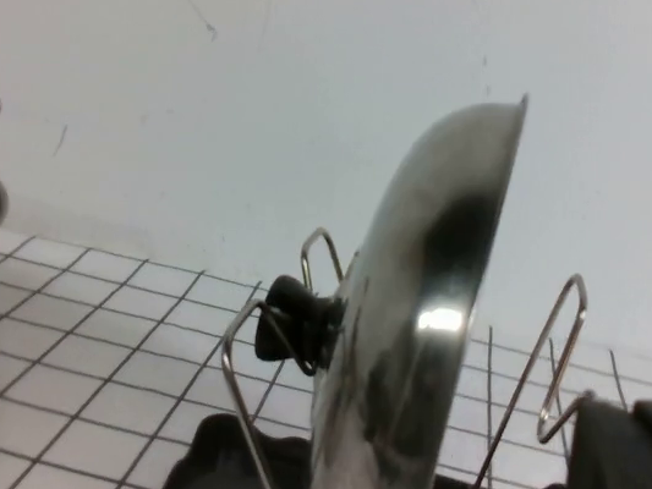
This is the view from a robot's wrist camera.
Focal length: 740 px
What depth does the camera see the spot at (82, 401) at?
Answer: roughly 445mm
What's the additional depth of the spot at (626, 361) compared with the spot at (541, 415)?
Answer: roughly 97mm
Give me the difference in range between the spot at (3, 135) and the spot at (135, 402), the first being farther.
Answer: roughly 125mm
